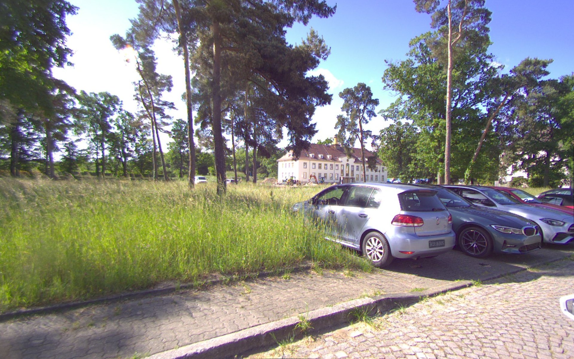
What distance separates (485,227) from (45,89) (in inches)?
796

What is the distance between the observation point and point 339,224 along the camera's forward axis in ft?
18.1

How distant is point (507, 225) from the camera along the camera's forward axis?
19.7 ft

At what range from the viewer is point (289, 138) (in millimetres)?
10645

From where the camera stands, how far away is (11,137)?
70736 millimetres

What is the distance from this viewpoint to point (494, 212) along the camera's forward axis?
250 inches

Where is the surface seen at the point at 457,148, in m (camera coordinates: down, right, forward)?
(-5.45, 28.95, 50.67)

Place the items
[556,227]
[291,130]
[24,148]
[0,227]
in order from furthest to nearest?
[24,148] > [291,130] > [556,227] > [0,227]

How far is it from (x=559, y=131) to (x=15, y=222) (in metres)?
71.5

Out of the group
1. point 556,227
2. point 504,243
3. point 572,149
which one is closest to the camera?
point 504,243

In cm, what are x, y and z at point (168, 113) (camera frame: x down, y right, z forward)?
(-1158, -2129, 5177)

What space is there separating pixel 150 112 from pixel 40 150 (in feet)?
156

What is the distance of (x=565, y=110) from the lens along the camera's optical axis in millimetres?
52082

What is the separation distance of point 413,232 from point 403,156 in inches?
3019

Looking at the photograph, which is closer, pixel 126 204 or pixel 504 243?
pixel 126 204

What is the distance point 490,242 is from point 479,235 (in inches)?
9.6

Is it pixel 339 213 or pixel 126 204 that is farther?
pixel 339 213

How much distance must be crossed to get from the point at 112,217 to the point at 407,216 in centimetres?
461

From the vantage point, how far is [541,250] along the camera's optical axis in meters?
6.73

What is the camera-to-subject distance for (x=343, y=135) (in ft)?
207

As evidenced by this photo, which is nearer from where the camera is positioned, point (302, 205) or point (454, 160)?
point (302, 205)

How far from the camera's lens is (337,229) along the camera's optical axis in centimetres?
549

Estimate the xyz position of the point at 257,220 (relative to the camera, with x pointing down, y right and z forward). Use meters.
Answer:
(0.66, -0.56, 5.25)
